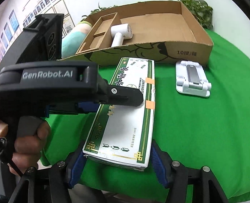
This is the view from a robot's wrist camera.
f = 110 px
the cardboard insert at (100, 33) observed depth (m):
0.334
the long white-and-green box at (131, 117) depth from viewpoint (m):
0.113
viewer distance to the cardboard tray at (172, 49) (m):
0.204
the white hair dryer at (120, 33) camera range (m):
0.300
the cardboard insert at (100, 33) to the cardboard tray at (172, 49) dist (m):
0.260
